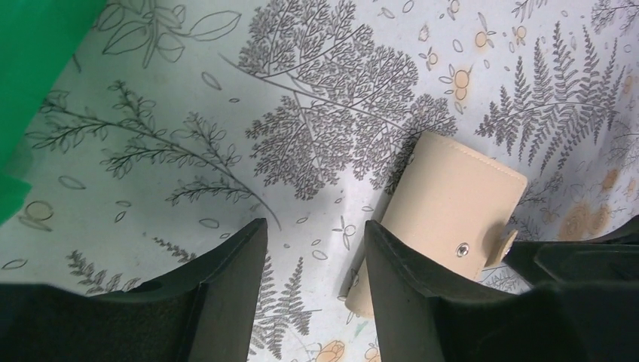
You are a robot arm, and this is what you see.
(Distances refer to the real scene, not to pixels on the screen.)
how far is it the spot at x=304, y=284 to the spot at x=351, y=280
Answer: 2.9 centimeters
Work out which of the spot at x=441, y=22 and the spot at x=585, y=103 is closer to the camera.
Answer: the spot at x=441, y=22
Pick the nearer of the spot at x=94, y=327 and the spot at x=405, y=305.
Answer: the spot at x=94, y=327
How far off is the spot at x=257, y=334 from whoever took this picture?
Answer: 16.6 centimeters
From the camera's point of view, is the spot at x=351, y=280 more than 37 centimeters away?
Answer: no
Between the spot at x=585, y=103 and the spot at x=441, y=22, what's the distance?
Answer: 15.4 centimeters
